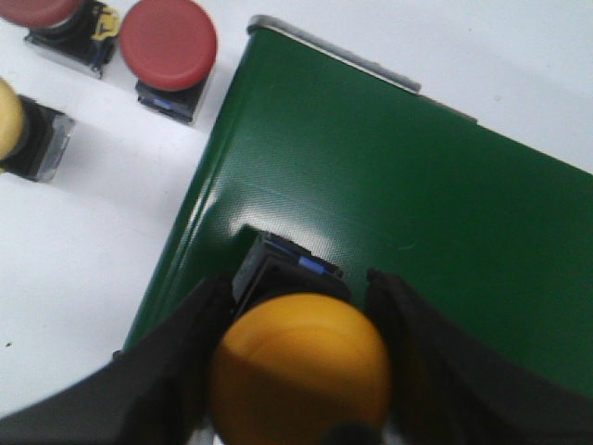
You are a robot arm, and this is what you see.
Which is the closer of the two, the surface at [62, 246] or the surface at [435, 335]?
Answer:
The surface at [435, 335].
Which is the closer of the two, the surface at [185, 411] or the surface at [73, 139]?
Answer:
The surface at [185, 411].
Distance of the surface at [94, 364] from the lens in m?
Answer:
0.245 meters.
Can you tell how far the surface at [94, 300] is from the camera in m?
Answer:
0.245 meters.
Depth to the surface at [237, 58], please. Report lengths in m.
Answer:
0.259 meters.
